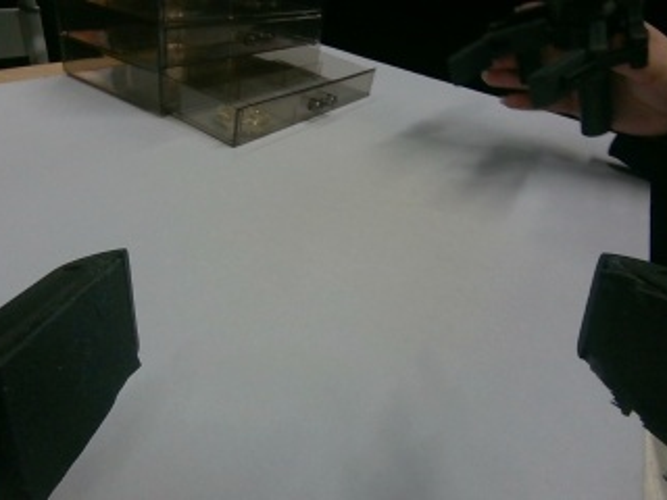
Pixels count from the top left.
Estimate the depth separation of the point at (424, 157) relative to the point at (51, 157). I need it in millimetres.
Answer:
99 millimetres
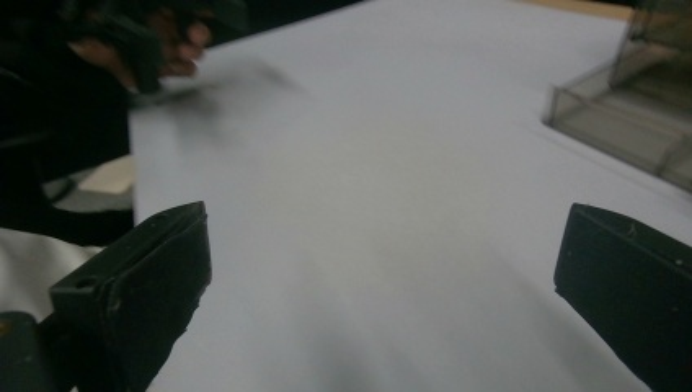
Estimate the depth separation of the point at (498, 40) relative to the point at (580, 98). I need it in millimetres.
Answer:
164 millimetres
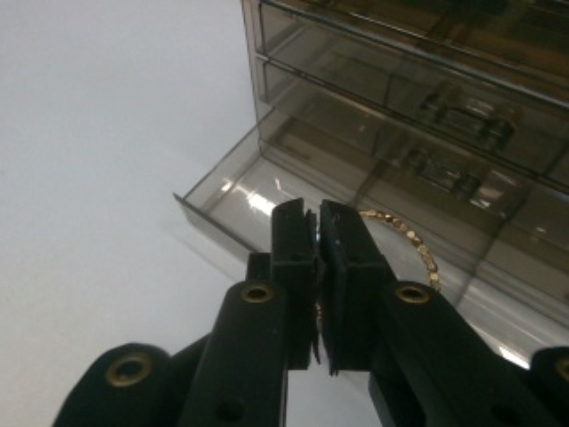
Estimate the depth separation of the point at (16, 134) relative to the point at (96, 201). I need it in millimetres.
Answer:
39 millimetres
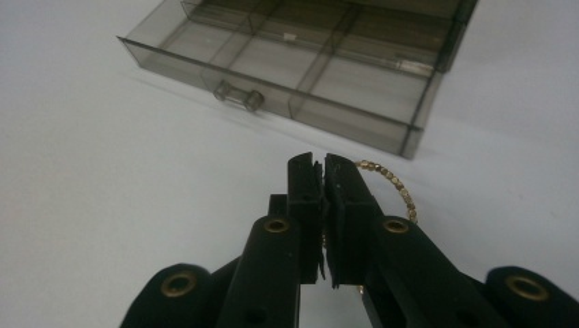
Estimate the depth separation of the point at (82, 107) relative to the point at (36, 306). I need it in millimetres.
Answer:
79 millimetres
